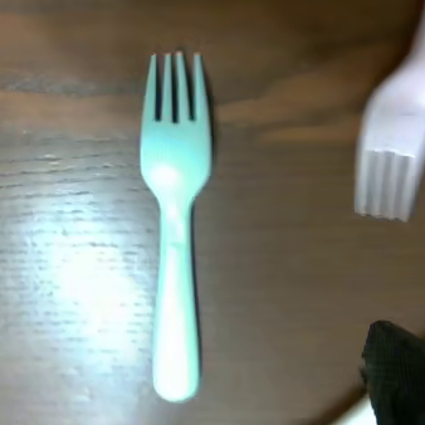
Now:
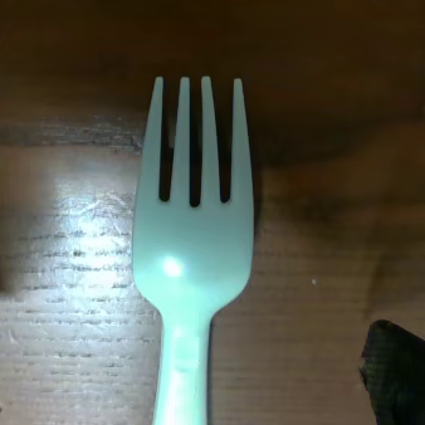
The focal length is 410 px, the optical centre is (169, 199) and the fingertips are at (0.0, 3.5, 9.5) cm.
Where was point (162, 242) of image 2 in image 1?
[158, 145]
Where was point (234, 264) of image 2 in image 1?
[199, 158]
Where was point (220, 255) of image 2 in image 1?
[191, 152]
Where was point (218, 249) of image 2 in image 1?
[190, 151]
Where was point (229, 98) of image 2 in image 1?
[192, 65]
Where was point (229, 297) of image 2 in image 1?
[198, 180]
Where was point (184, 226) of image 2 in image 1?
[170, 136]
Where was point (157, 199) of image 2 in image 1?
[154, 119]
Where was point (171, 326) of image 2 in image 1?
[165, 203]
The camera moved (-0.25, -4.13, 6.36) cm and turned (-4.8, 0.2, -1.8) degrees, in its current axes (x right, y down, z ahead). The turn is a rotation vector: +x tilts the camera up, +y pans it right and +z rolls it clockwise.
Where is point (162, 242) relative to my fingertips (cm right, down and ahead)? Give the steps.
Match in image 1: (158, 145)
Lens distortion: small
Without the rotation = (158, 145) rotated by (4.8, -0.2, 1.8) degrees = (159, 109)
Disparity in y = 109 − 242 = -133 px
Pixels from centre = 109 − 199 = -90 px
Depth = (focal length × move down − pixels from centre × move ahead) ÷ disparity = (410 × (-4.13) − (-90) × 6.36) ÷ (-133) = (-1693.3 − (-572.4)) ÷ (-133) = -1120.9 ÷ (-133) = 8.4 cm
Right of the camera = (x − centre x) × depth ÷ focal length = (162 − 169) × 8.4 ÷ 410 = -0.1 cm
Down from the camera = (y − centre y) × depth ÷ focal length = (242 − 199) × 8.4 ÷ 410 = 0.9 cm
From the fingertips = (right, down, depth) − fingertips = (-0.1, 0.9, 8.4) − (0.0, 3.5, 9.5) = (-0.1, -2.6, -1.1) cm
Between the fingers? no
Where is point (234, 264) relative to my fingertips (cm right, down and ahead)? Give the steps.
Match in image 1: (199, 158)
Lens distortion: small
Without the rotation = (199, 158) rotated by (4.8, -0.2, 1.8) degrees = (200, 124)
Disparity in y = 124 − 264 = -140 px
Pixels from centre = 124 − 199 = -75 px
Depth = (focal length × move down − pixels from centre × move ahead) ÷ disparity = (410 × (-4.13) − (-75) × 6.36) ÷ (-140) = (-1693.3 − (-477)) ÷ (-140) = -1216.3 ÷ (-140) = 8.7 cm
Right of the camera = (x − centre x) × depth ÷ focal length = (234 − 169) × 8.7 ÷ 410 = 1.4 cm
Down from the camera = (y − centre y) × depth ÷ focal length = (264 − 199) × 8.7 ÷ 410 = 1.4 cm
From the fingertips = (right, down, depth) − fingertips = (1.4, 1.4, 8.7) − (0.0, 3.5, 9.5) = (1.4, -2.1, -0.8) cm
Between the fingers? no
